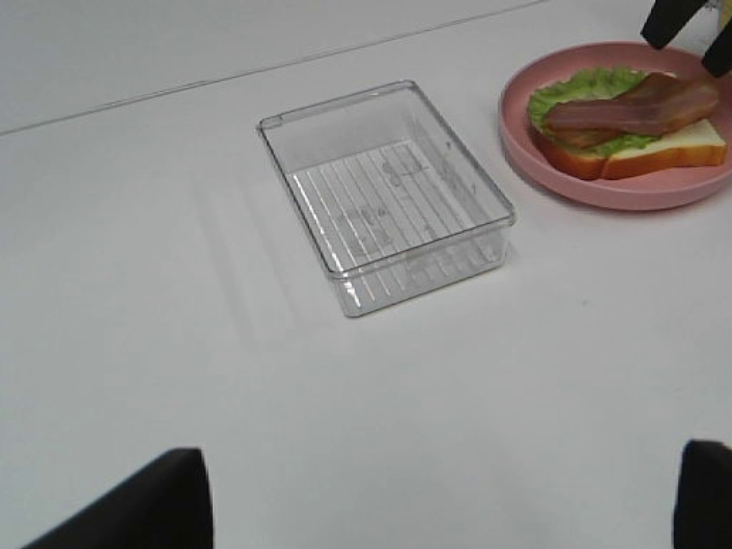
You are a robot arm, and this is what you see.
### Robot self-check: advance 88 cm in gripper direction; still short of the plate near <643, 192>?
No

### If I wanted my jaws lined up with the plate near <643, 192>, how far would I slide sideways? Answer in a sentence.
Seen from the wrist camera, the plate near <643, 192> is offset from the fingertips by 15.4 cm right.

